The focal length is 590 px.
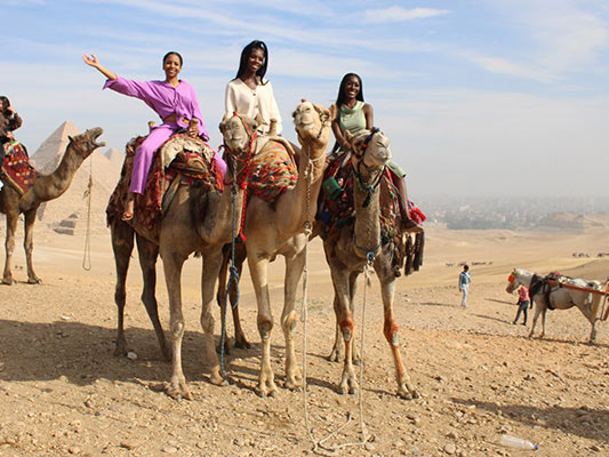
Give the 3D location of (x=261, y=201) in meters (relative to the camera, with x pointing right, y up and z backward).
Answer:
(-0.42, 0.26, -5.75)

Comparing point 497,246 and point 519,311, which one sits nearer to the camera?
point 519,311

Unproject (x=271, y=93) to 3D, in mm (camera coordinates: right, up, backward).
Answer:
(-378, 1534, -6708)

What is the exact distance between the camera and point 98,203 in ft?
181

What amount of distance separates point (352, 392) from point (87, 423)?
2616 millimetres

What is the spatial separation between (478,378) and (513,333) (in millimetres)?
7642

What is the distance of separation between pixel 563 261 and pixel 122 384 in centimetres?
3433

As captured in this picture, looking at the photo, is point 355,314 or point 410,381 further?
point 355,314

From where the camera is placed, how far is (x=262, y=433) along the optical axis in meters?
4.94

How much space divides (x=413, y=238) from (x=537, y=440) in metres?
2.51

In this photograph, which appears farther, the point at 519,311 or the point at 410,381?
the point at 519,311

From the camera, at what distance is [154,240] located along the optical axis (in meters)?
6.41

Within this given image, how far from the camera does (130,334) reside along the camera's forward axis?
791cm

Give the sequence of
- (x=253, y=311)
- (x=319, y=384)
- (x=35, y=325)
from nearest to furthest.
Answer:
1. (x=319, y=384)
2. (x=35, y=325)
3. (x=253, y=311)

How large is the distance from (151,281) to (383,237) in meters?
2.73

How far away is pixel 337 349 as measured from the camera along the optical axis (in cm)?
742

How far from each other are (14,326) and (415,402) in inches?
206

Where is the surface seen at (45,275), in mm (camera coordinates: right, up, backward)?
(-5853, -1069, -13095)

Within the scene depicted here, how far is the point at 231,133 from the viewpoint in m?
5.02

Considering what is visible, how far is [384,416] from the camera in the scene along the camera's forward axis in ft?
18.1

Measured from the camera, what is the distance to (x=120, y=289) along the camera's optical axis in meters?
7.14

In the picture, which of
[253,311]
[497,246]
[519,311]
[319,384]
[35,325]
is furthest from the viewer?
[497,246]

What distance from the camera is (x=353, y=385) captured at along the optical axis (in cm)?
612
